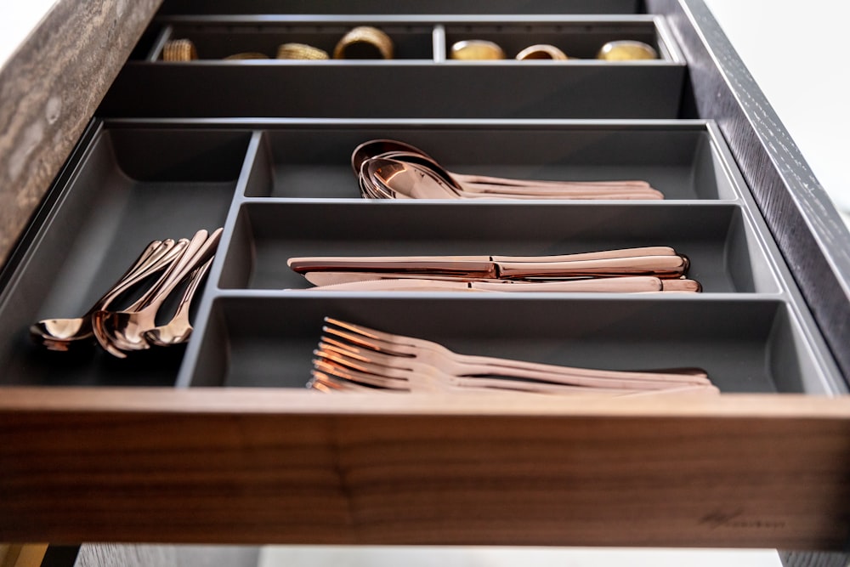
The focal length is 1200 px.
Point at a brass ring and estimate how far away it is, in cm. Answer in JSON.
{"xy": [365, 40], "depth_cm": 84.7}
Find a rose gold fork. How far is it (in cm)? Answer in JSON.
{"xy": [444, 382], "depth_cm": 63.3}
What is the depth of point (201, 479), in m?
0.579
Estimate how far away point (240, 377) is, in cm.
65.0
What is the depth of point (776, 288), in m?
0.648
